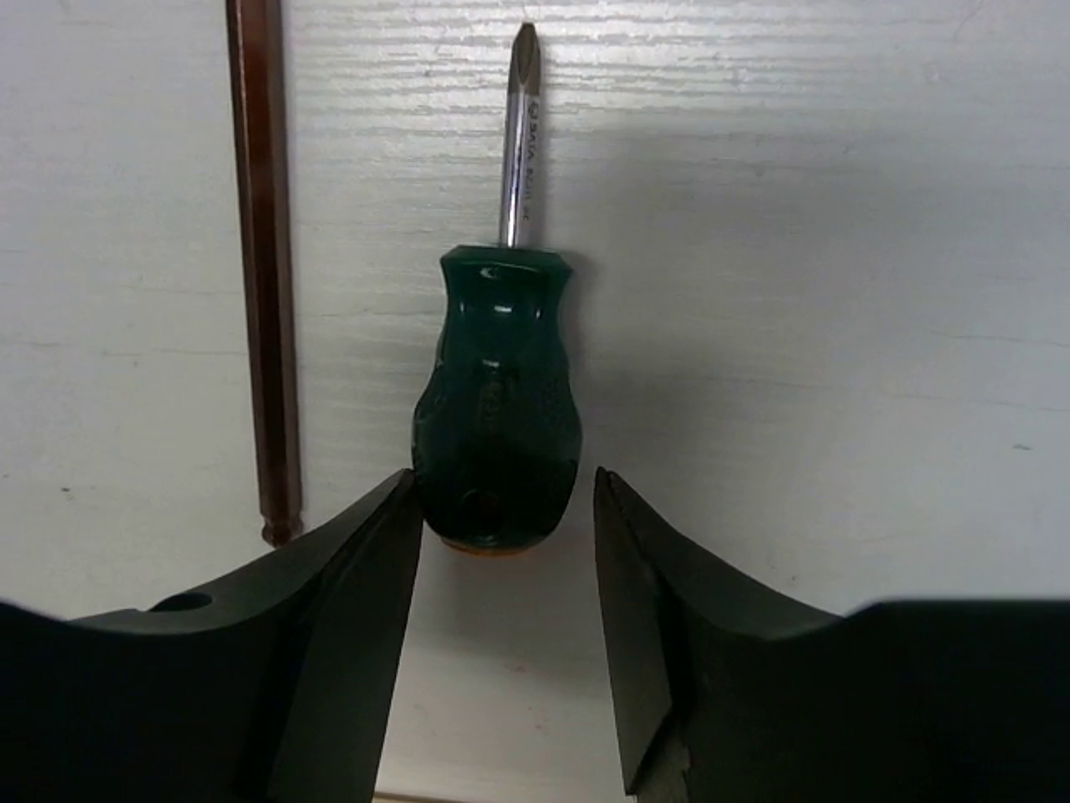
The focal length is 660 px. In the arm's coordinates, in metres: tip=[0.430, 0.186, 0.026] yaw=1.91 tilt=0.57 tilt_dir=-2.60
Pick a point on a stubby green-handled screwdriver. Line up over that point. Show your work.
Stubby green-handled screwdriver: at (495, 422)
Where the gripper would land: (507, 484)
Error right in the picture ≈ 0.002 m
Error up in the picture ≈ 0.024 m
Picture right, in the arm's axes = (cos(yaw), sin(yaw)) = (cos(1.91), sin(1.91)) = (-0.333, 0.943)
Picture up, in the arm's axes = (-sin(yaw), cos(yaw)) = (-0.943, -0.333)
Move = error right · picture right + error up · picture up = 0.002 · (-0.333, 0.943) + 0.024 · (-0.943, -0.333) = (-0.023, -0.006) m
Target = tip + move = (0.430, 0.186) + (-0.023, -0.006) = (0.407, 0.180) m
Length of the move = √((-0.023)² + (-0.006)²) = 0.024 m
Already lined up (within 0.02 m)? 0.024 ≥ 0.02, so no
